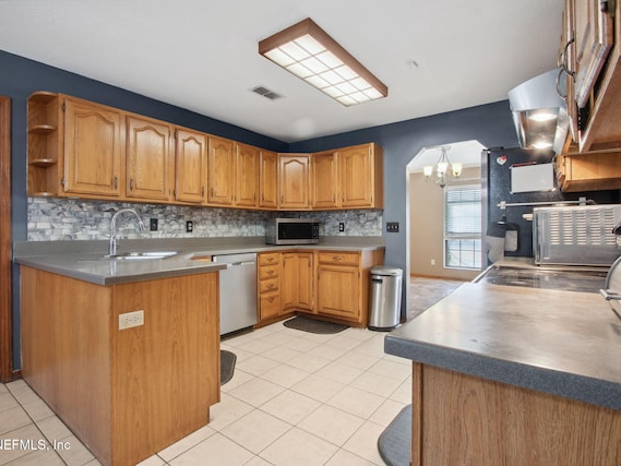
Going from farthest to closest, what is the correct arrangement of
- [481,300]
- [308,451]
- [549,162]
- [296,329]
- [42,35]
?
[296,329] → [549,162] → [42,35] → [308,451] → [481,300]

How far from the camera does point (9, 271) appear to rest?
2310 mm

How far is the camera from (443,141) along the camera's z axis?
369 centimetres

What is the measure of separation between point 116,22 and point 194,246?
2170 millimetres

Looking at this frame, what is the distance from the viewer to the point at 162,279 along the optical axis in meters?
1.61

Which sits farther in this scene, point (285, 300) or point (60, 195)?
point (285, 300)

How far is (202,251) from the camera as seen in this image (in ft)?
10.3

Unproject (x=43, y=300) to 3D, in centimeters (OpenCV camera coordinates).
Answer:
(-172, 43, 200)

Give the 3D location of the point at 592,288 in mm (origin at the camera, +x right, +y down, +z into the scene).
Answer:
(1194, 237, 1417)

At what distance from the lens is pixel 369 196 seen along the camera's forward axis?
3.84 meters

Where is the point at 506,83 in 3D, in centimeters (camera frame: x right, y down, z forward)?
(173, -132, 291)

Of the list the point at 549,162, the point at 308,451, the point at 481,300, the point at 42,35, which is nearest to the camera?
the point at 481,300

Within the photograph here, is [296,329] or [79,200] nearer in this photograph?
[79,200]

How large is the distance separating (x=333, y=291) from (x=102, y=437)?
8.62 ft

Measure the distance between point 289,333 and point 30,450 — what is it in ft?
7.37

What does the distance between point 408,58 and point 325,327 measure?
2.75 m

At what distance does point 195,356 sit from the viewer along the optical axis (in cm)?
178

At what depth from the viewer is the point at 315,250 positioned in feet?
12.8

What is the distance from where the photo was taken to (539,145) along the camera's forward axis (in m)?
1.87

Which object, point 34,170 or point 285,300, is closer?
point 34,170

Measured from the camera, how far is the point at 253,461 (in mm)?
1547

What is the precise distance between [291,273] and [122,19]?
2882 mm

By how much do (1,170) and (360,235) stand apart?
11.7 ft
